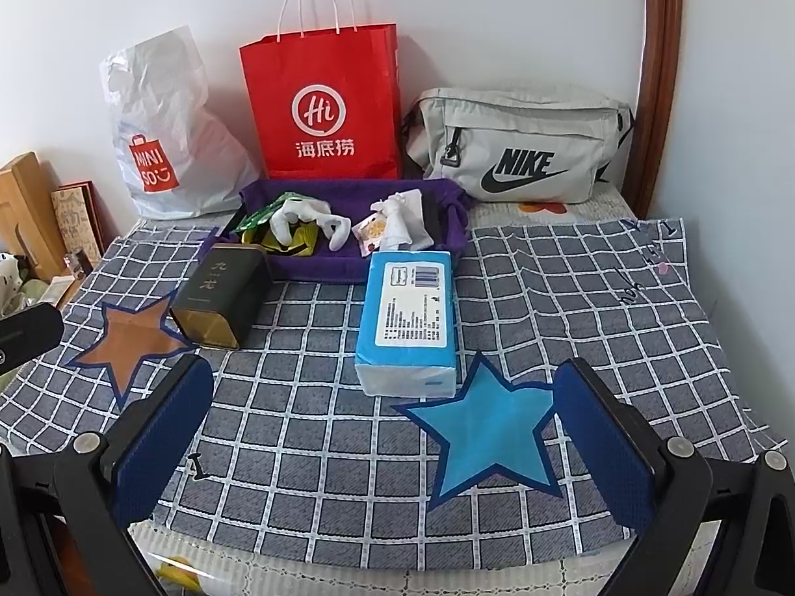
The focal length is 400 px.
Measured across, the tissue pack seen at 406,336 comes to 8.8 cm.
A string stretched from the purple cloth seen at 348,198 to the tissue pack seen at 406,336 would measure 34.1 cm.
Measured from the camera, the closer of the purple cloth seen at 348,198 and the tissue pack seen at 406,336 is the tissue pack.
